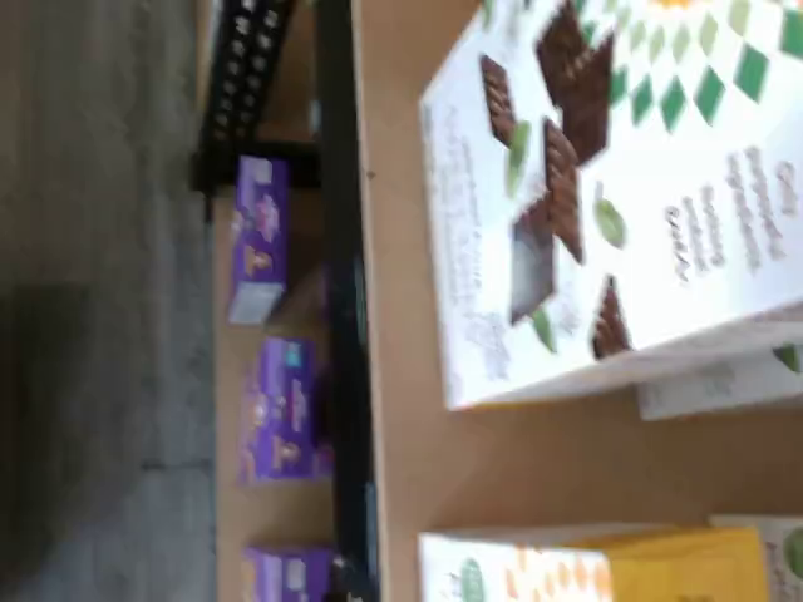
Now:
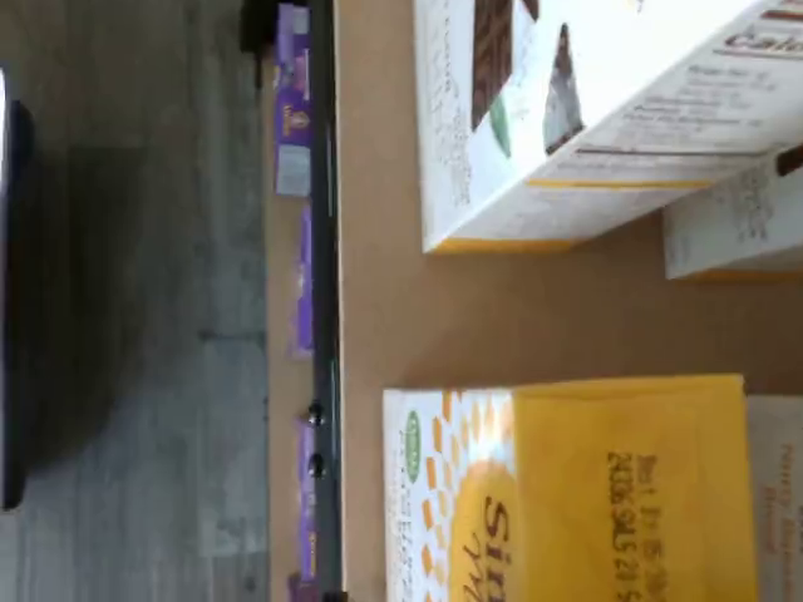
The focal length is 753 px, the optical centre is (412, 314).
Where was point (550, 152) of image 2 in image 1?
[598, 357]
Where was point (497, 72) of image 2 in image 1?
[539, 290]
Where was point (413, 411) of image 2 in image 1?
[470, 559]
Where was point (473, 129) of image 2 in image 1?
[511, 325]
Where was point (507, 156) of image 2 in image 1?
[551, 352]
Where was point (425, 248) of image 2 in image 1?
[450, 406]
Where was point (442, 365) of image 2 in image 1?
[468, 509]
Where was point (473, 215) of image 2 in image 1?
[512, 388]
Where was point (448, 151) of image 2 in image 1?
[481, 335]
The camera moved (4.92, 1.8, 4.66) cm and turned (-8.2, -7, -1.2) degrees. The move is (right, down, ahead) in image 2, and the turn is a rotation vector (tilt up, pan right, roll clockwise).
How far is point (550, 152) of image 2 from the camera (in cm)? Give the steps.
In image 1: (598, 357)
Lens distortion: small
Without the rotation = (598, 357) rotated by (8.2, 7, 1.2) degrees = (700, 254)
Disparity in x = 700 − 550 = 150 px
Pixels from centre = 700 − 412 = 288 px
Depth = (focal length × move right − pixels from centre × move ahead) ÷ disparity = (753 × 4.92 − 288 × 4.66) ÷ 150 = (3704.76 − 1342.08) ÷ 150 = 2362.68 ÷ 150 = 15.8 cm
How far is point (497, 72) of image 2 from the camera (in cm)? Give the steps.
In image 1: (539, 290)
Lens distortion: small
Without the rotation = (539, 290) rotated by (8.2, 7, 1.2) degrees = (641, 182)
Disparity in x = 641 − 497 = 144 px
Pixels from centre = 641 − 412 = 229 px
Depth = (focal length × move right − pixels from centre × move ahead) ÷ disparity = (753 × 4.92 − 229 × 4.66) ÷ 144 = (3704.76 − 1067.14) ÷ 144 = 2637.62 ÷ 144 = 18.3 cm
